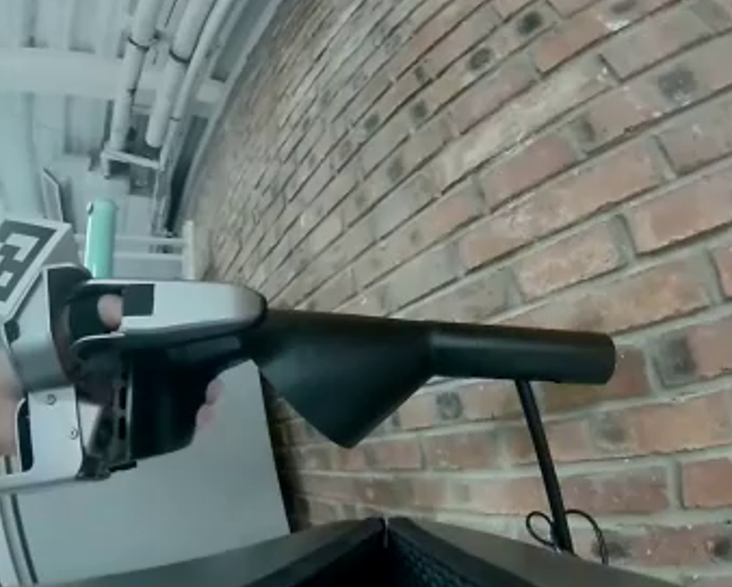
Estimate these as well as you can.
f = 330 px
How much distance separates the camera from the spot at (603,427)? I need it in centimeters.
24.2 centimeters
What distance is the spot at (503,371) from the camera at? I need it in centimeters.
22.4 centimeters
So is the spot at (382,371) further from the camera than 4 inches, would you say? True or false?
true
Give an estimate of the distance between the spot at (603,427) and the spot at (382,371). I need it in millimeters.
224 millimeters
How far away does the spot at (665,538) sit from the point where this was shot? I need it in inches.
6.8 inches
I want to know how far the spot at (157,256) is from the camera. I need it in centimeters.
111.2 centimeters
